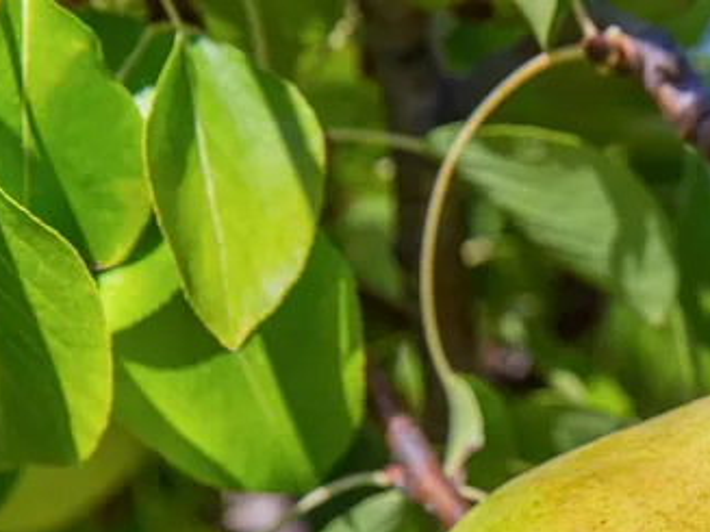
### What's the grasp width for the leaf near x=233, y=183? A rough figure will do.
I'd estimate 3 cm.

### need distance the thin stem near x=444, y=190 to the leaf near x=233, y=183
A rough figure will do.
About 5 cm, straight-line.

